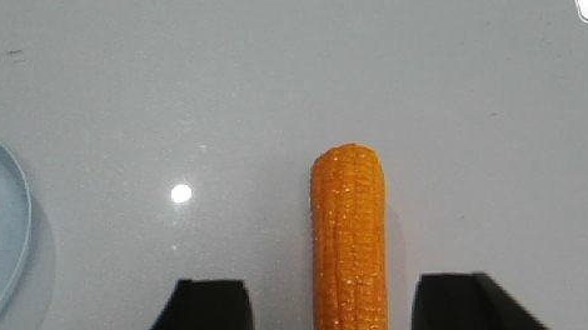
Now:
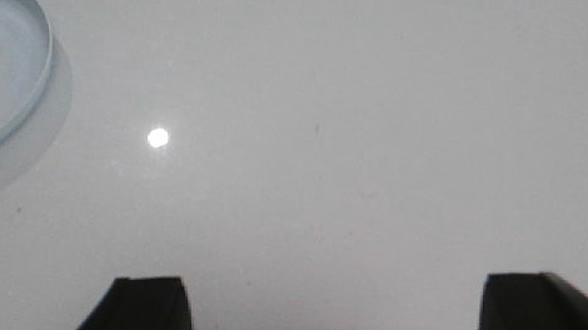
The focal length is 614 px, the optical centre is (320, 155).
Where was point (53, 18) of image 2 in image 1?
[39, 177]
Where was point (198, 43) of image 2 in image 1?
[209, 212]
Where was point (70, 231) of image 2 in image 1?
out of view
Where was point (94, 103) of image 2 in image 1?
[78, 296]
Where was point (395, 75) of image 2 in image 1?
hidden
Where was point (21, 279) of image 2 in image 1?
out of view
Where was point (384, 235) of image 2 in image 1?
out of view
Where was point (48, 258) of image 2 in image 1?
out of view
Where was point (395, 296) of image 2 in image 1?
out of view
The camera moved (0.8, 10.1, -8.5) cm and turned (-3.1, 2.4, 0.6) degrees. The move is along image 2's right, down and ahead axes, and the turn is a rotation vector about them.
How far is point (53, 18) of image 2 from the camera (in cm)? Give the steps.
Same point in image 1: (39, 177)
Lens distortion: small
With the camera's turn undone = (39, 177) rotated by (3.1, -2.4, -0.6) degrees = (8, 147)
Parallax in y = 147 − 18 = 129 px
Pixels from centre = 147 − 155 = -8 px
Depth = (focal length × move down − pixels from centre × move ahead) / parallax = (614 × 10.1 − (-8) × (-8.5)) / 129 = (6201.4 − 68) / 129 = 6133.4 / 129 = 47.5 cm
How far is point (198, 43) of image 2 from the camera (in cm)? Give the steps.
Same point in image 1: (209, 212)
Lens distortion: small
With the camera's turn undone = (209, 212) rotated by (3.1, -2.4, -0.6) degrees = (183, 180)
Parallax in y = 180 − 43 = 137 px
Pixels from centre = 180 − 155 = 25 px
Depth = (focal length × move down − pixels from centre × move ahead) / parallax = (614 × 10.1 − 25 × (-8.5)) / 137 = (6201.4 − (-212.5)) / 137 = 6413.9 / 137 = 46.8 cm
